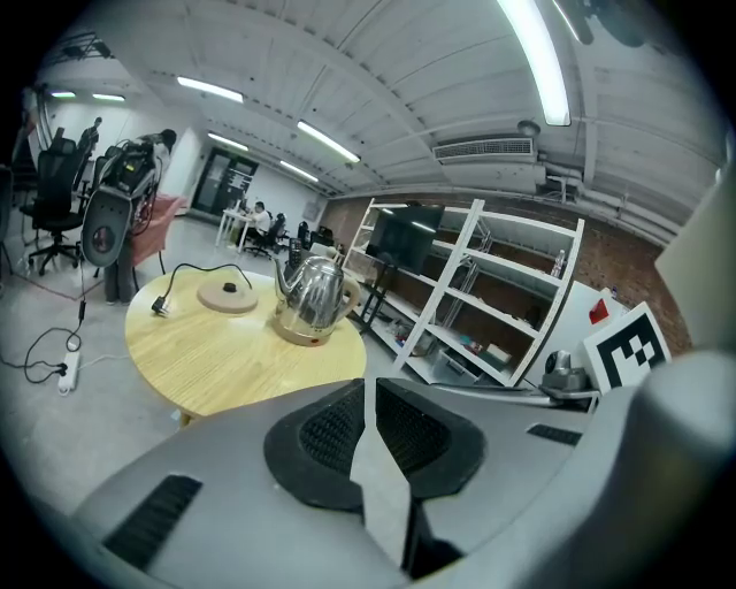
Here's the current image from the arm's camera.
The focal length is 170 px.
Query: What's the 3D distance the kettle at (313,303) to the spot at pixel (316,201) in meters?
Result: 6.10 meters
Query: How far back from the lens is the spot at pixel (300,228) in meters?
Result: 3.97 meters
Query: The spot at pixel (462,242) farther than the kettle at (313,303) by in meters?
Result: 1.19 meters
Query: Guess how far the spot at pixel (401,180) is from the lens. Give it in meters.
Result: 3.57 meters
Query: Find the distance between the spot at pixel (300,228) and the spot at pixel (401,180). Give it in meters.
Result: 2.67 meters
